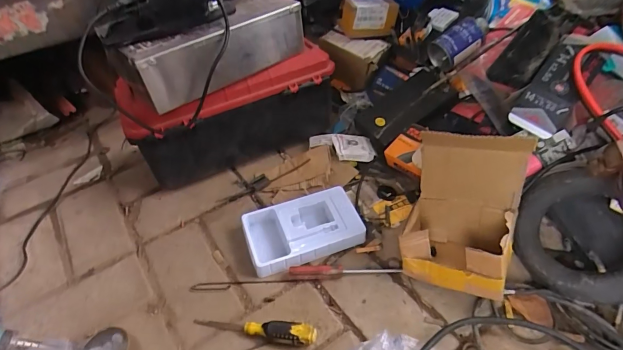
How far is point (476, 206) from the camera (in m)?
0.428
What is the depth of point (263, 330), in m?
0.467
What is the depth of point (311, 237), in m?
0.569
